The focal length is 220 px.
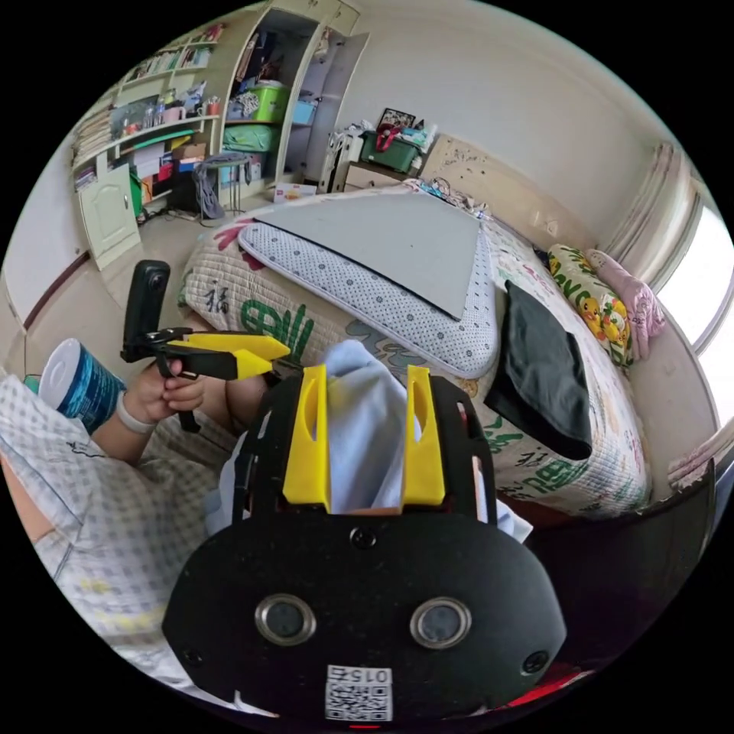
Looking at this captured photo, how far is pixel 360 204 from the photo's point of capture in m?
0.790

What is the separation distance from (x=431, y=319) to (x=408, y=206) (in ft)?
3.409

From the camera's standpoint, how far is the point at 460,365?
434 mm

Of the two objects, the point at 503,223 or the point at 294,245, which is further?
the point at 503,223

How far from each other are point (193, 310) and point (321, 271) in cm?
41.6

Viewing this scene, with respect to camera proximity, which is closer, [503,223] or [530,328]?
[530,328]

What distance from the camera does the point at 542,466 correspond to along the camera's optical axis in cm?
48.5

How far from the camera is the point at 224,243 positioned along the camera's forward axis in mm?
443

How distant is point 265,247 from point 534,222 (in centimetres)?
353.8

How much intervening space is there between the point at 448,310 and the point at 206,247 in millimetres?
660

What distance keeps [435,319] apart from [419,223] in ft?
2.227

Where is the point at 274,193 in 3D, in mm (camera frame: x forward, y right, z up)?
(2067, -1143, 2247)

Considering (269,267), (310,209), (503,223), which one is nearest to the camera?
(269,267)

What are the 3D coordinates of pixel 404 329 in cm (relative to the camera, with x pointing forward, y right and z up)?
(43.3, 8.1, 8.5)

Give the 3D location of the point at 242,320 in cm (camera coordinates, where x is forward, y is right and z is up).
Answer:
(50.0, -31.5, 12.9)

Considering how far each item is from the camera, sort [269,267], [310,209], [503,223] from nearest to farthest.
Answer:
[269,267] → [310,209] → [503,223]

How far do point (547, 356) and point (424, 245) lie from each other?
53.4 centimetres

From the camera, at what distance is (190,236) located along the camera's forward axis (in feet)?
4.809

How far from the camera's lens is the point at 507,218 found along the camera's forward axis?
7.055ft

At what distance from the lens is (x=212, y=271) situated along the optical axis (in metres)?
0.447

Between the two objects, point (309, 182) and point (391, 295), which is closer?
point (391, 295)

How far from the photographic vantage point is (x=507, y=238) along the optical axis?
1.669 metres

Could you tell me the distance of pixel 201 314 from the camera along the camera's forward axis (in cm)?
49.2
